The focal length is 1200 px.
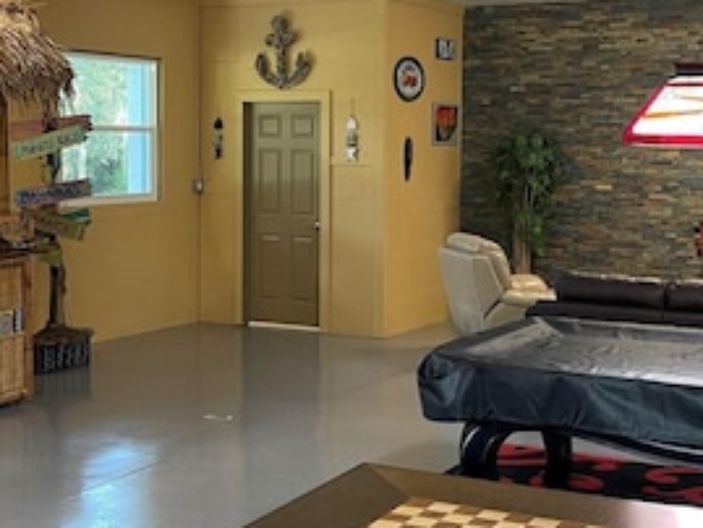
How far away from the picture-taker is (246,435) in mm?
6600

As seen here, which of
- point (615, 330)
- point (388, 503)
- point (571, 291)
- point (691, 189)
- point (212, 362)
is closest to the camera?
point (388, 503)

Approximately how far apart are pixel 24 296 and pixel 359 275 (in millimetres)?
3286

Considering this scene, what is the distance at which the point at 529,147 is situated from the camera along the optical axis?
10712 mm

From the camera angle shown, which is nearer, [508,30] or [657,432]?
[657,432]

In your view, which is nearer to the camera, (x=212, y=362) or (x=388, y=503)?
(x=388, y=503)

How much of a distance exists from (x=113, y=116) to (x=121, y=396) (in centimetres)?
292

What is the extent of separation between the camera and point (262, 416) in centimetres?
703

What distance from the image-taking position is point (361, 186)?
9.96m

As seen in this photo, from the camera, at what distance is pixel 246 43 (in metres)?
10.3

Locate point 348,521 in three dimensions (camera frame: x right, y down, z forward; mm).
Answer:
(-6, 569, 2702)

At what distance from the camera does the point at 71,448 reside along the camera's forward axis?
6339mm

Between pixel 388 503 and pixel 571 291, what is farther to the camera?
pixel 571 291

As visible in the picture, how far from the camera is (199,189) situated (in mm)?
10627

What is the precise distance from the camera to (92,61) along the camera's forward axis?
30.8 feet

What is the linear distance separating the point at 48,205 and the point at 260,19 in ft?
8.93

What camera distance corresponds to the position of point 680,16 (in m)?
10.3

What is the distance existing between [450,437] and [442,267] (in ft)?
8.17

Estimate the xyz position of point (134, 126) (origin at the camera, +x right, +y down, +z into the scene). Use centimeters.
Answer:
(-179, -114, 989)

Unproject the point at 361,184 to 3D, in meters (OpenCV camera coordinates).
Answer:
(0.09, -0.67, 9.95)

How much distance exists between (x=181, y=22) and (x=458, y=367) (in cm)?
633

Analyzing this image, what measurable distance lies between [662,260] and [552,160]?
4.26ft

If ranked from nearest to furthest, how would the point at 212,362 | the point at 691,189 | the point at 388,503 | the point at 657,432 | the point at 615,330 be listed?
the point at 388,503 < the point at 657,432 < the point at 615,330 < the point at 212,362 < the point at 691,189
